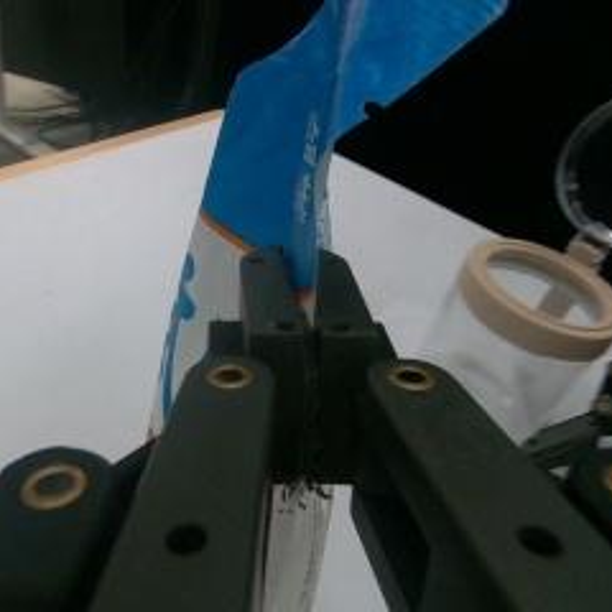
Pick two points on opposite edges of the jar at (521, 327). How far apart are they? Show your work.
Actual span ≈ 7.8 cm
Opposite edges: (456, 275), (584, 377)
Span in the image = √((584 − 456)² + (377 − 275)²) = 164 px
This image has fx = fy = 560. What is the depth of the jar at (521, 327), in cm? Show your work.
Distance from the camera = focal length × actual span ÷ span in the image = 560 × 7.8 ÷ 164 = 26.6 cm
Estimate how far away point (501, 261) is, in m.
0.30
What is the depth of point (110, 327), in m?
0.33
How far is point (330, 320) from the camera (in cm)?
9.1
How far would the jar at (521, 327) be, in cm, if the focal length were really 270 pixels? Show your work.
Distance from the camera = focal length × actual span ÷ span in the image = 270 × 7.8 ÷ 164 = 12.8 cm
